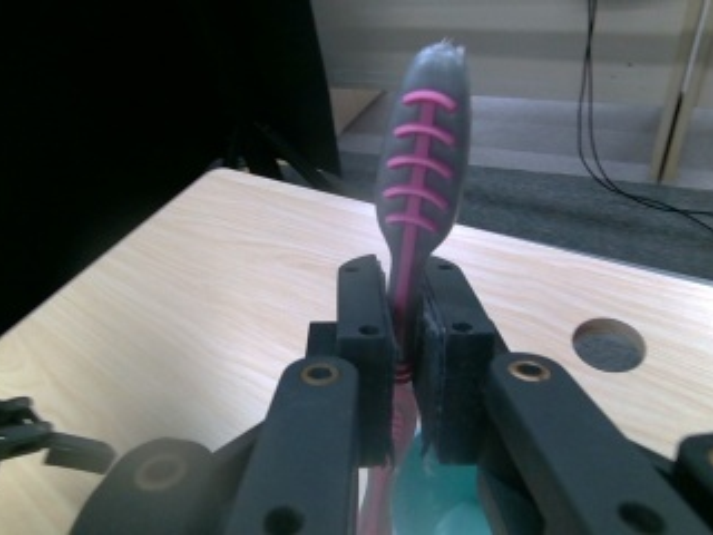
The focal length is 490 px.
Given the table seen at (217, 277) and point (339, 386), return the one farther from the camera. The table seen at (217, 277).
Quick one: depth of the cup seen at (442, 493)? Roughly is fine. 29 centimeters.
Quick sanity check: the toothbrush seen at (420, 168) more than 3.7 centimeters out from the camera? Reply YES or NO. YES.
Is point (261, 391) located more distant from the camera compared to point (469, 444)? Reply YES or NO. YES.
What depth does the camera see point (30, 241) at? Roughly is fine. 106 centimeters.
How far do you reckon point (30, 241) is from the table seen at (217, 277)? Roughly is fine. 79 centimeters.
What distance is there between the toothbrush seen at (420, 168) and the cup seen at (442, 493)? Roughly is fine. 26 centimeters.
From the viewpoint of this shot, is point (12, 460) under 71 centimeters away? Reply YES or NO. YES.
